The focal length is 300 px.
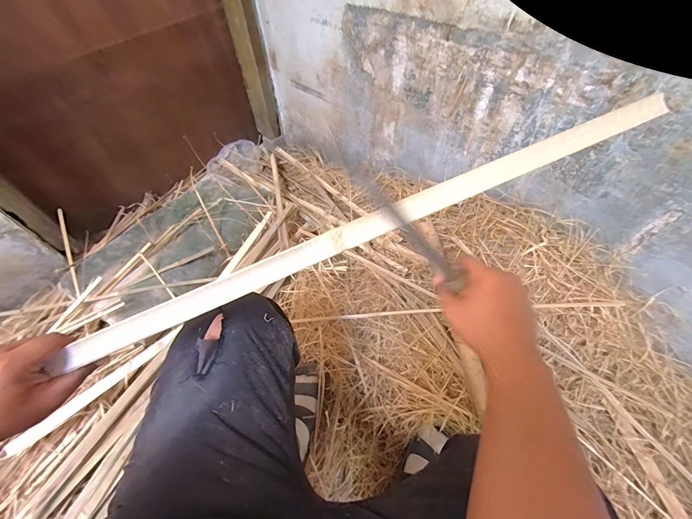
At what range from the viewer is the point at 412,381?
679 millimetres

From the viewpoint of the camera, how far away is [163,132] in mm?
1136

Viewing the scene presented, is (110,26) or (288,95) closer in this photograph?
(110,26)

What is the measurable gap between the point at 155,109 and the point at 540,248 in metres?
1.26

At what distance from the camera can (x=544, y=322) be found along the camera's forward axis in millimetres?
669

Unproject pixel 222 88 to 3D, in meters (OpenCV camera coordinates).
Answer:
(-0.496, -0.683, 1.221)

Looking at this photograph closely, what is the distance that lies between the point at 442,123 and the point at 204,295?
71.6 centimetres

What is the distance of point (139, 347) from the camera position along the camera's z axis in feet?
2.54

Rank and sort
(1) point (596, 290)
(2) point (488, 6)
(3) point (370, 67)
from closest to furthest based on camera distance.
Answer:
(2) point (488, 6), (1) point (596, 290), (3) point (370, 67)

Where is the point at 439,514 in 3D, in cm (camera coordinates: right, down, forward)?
(10.2, 27.9, 33.3)

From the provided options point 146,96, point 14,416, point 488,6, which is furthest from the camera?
point 146,96

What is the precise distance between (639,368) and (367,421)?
60.3 cm

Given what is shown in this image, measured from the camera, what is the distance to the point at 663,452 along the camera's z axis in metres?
0.60

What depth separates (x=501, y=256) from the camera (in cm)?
72.4

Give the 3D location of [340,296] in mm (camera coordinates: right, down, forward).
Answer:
(-14, 97, 796)

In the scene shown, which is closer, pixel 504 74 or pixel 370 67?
pixel 504 74

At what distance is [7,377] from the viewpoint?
11.40 inches

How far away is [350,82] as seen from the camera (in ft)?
2.97

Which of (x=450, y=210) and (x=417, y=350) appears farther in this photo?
(x=450, y=210)

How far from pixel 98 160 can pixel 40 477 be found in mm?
895

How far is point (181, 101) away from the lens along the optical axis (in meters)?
1.12

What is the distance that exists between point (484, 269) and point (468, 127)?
0.54 m

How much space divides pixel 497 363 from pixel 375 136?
2.759 feet
